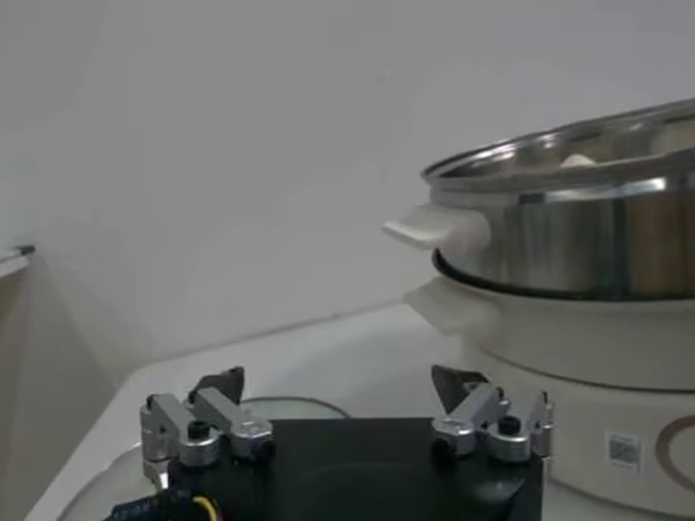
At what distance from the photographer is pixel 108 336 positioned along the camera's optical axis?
0.691 m

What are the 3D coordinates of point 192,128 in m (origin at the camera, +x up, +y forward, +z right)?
(0.181, 0.633, -0.214)

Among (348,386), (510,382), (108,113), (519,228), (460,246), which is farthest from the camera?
(108,113)

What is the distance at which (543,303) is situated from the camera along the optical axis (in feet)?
0.881

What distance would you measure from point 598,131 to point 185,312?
575 mm

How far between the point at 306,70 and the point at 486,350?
0.468 m

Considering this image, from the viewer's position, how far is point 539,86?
675mm

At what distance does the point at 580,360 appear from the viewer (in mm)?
274

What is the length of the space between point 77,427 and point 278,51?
25.82 inches

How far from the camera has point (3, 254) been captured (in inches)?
24.55

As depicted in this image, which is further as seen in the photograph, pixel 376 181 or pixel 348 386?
pixel 376 181

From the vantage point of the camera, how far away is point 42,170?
0.620 m

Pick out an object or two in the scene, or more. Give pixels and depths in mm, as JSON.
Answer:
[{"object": "small square code sticker", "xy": [624, 451], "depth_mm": 271}]

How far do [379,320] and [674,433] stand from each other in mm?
437

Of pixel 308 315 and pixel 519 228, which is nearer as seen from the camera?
pixel 519 228

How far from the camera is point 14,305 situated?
0.660 meters

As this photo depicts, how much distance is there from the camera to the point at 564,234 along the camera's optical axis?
25.3cm

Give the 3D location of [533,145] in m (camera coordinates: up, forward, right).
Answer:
(0.110, 0.461, 0.177)
